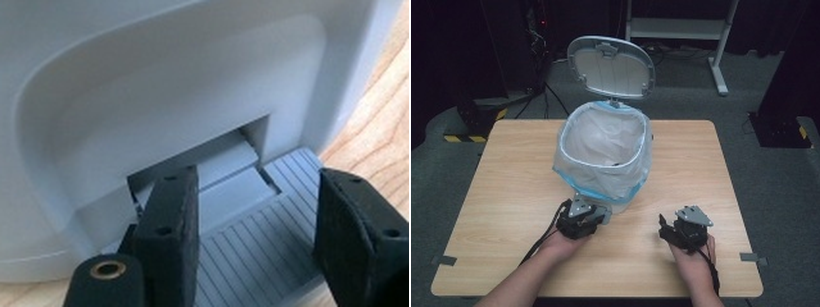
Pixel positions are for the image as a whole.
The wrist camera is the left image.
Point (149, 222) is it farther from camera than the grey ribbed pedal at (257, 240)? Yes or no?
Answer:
no
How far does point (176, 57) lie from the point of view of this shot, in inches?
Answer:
approximately 3.0 inches
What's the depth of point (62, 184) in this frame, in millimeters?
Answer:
approximately 84 millimeters
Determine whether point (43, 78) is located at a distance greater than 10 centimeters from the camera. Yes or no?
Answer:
no
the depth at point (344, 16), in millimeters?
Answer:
approximately 90 millimeters
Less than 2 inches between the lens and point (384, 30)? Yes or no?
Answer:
no
